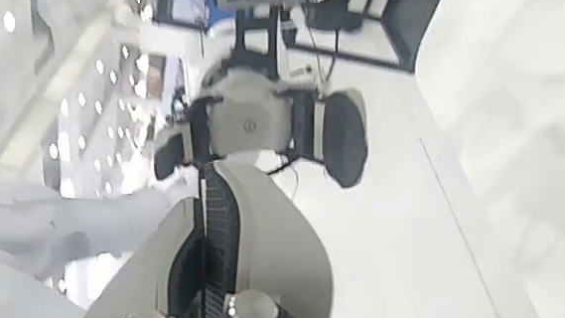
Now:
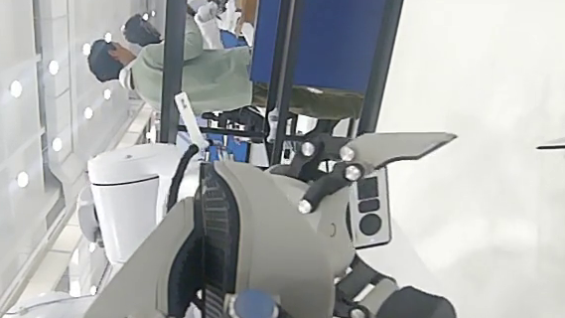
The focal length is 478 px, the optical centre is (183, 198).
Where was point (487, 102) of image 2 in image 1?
out of view
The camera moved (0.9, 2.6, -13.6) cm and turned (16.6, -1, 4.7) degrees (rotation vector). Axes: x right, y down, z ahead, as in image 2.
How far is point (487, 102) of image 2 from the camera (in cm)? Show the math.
In image 1: out of view, so can't triangulate
Depth by eye ≈ 45.8 cm
